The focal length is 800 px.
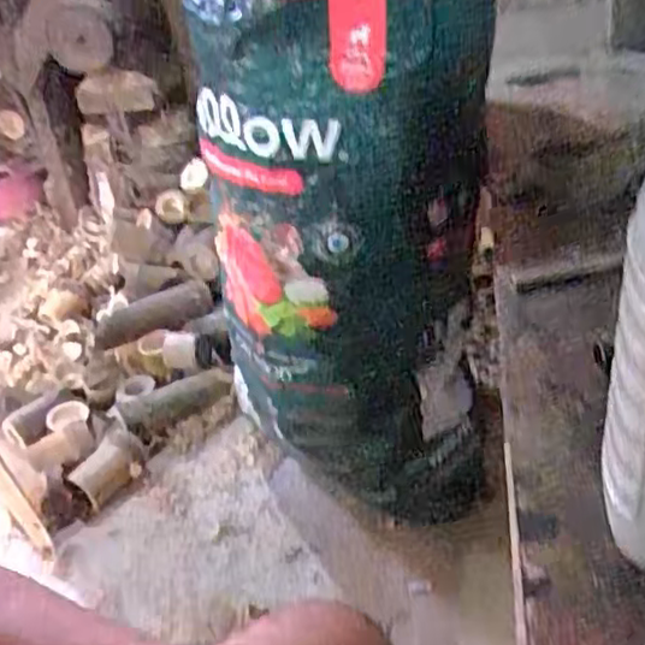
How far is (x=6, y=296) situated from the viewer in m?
1.821

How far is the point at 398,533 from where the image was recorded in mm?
1162

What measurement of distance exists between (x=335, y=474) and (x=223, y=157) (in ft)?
1.565

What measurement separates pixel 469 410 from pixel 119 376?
69.0 centimetres

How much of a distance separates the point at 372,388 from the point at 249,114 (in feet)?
1.266

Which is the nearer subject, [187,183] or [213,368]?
[213,368]

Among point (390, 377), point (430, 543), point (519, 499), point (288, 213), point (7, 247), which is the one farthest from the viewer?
point (7, 247)

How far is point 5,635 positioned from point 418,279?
0.714 metres

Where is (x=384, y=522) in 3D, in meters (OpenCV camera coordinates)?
(0.090, 0.290, 1.166)

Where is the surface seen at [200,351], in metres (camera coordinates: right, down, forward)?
(-0.233, 0.056, 1.540)

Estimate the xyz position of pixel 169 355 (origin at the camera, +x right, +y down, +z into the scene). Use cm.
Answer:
(-27.7, 6.0, 145.8)

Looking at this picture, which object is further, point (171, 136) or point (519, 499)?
point (171, 136)

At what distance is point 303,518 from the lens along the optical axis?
1215 millimetres

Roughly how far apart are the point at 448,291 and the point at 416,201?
0.428 feet

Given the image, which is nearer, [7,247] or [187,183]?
[187,183]

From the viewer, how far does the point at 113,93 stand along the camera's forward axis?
5.497 feet

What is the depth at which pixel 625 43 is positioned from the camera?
45.62 inches

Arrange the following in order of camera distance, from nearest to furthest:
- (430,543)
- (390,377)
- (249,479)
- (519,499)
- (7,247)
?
(519,499) < (390,377) < (430,543) < (249,479) < (7,247)

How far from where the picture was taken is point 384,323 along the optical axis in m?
0.984

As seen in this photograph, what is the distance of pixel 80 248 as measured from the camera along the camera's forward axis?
1839 millimetres

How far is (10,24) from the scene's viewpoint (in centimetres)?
158.3

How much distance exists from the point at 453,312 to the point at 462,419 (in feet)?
0.581

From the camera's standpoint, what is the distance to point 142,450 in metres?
1.346
